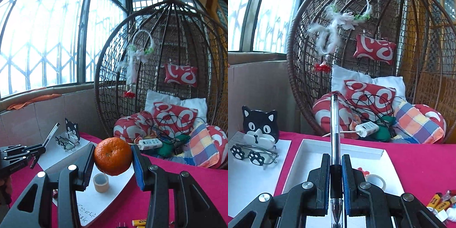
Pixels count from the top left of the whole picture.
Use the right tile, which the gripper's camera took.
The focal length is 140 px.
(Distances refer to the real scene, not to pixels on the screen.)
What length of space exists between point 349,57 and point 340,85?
277 mm

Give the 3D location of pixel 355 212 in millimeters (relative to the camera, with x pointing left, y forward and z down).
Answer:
(-8, 60, 51)

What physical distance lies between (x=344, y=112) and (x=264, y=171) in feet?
1.225

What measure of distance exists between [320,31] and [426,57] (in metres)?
0.864

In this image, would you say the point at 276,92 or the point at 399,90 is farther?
the point at 399,90

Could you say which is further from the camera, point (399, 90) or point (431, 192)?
point (399, 90)

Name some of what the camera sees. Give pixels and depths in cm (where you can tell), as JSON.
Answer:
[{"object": "clear pen", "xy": [336, 136]}, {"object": "pink table", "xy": [427, 165], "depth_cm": 41.7}, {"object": "white tray", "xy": [300, 156], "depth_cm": 34.9}]

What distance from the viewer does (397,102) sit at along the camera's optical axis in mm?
934

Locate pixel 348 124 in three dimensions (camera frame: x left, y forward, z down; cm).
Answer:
(-2.4, 54.5, 4.3)

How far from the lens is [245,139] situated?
33.0 centimetres

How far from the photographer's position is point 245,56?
1.355ft

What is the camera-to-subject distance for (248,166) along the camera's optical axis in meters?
0.280

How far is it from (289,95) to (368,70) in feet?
2.184

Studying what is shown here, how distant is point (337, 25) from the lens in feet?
1.826

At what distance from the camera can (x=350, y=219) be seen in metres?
0.218

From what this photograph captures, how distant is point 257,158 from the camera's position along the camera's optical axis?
0.279 m

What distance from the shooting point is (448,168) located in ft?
1.336
